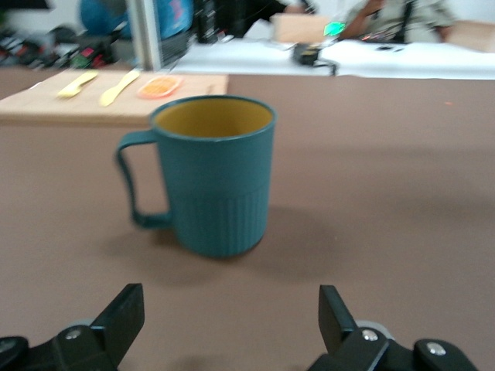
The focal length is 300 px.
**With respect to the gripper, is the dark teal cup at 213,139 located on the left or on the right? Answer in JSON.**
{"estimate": "left"}

